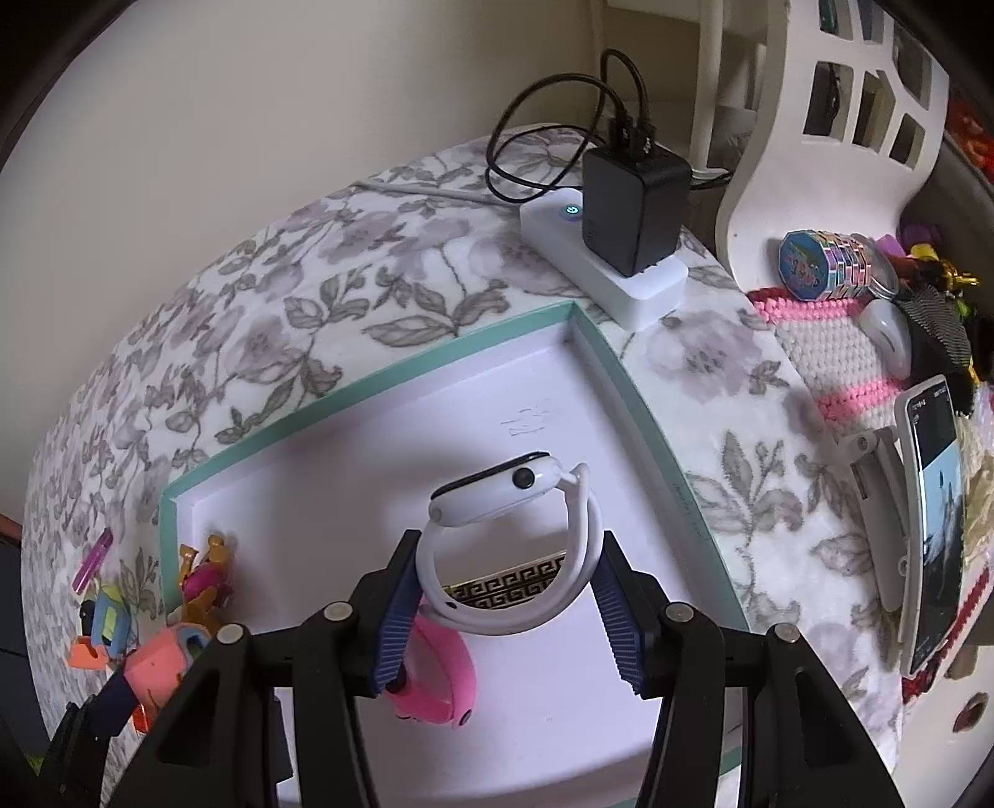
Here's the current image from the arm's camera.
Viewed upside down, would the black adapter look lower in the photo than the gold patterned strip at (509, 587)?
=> Yes.
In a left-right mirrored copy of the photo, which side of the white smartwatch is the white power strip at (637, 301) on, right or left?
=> Left.
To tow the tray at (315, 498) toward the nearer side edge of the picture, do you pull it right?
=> No.
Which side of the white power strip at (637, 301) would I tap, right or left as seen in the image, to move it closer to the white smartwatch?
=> Right.
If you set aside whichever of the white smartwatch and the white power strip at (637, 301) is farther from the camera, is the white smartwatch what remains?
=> Yes.
